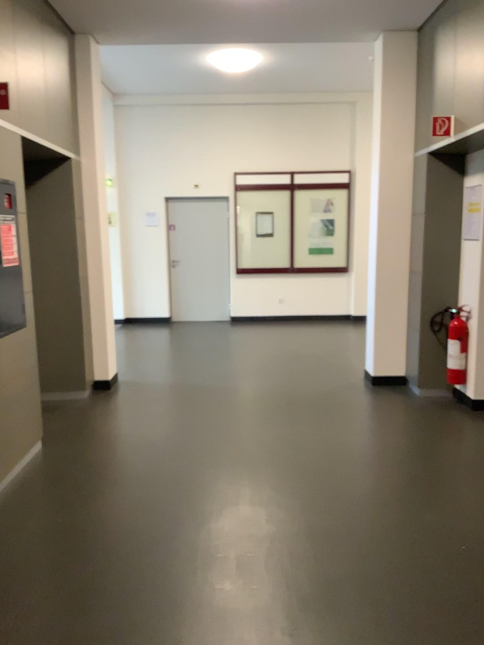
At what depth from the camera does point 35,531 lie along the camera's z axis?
2654 mm

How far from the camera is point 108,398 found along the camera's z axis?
478cm

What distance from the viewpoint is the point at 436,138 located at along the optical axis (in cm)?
406

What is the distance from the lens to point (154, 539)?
2588 mm

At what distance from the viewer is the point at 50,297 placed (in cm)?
456

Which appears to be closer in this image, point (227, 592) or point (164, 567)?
point (227, 592)

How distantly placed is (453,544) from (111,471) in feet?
6.47

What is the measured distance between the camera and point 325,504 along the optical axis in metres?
2.91

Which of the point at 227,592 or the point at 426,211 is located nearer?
the point at 227,592

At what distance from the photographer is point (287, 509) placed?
2.86 m

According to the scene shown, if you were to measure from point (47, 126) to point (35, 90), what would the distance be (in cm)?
29

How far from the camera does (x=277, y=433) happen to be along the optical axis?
3934 millimetres

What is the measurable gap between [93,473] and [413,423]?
7.72ft

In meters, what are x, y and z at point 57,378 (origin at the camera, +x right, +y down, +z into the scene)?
(-1.58, 0.49, 4.62)

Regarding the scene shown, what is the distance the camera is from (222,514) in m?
2.82

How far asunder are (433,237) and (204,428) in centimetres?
248

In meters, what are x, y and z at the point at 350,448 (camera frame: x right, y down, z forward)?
(0.72, 0.86, 3.65)

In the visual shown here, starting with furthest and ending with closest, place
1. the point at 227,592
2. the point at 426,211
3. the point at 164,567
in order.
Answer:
the point at 426,211
the point at 164,567
the point at 227,592

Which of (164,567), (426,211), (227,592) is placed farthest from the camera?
(426,211)

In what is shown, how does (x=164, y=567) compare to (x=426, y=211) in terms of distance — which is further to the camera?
(x=426, y=211)

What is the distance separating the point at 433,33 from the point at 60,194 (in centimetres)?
327

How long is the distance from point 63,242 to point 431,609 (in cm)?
380

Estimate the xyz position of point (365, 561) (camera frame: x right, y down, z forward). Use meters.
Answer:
(0.54, 1.07, 2.40)
